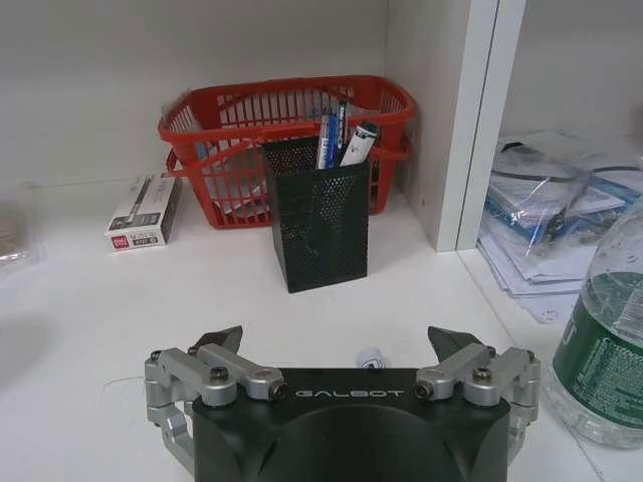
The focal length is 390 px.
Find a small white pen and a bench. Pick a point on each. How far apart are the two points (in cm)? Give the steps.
Small white pen: at (371, 357), depth ≈ 26.6 cm
Bench: at (121, 331), depth ≈ 31.3 cm
Gap in the image plane ≈ 19.3 cm
Depth gap = 31.3 − 26.6 = 4.7 cm
Total distance = √(gap in the image plane² + depth gap²) = √(19.3² + 4.7²) = 19.9 cm
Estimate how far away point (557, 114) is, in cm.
55.1
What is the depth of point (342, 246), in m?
0.326
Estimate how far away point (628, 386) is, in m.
0.185
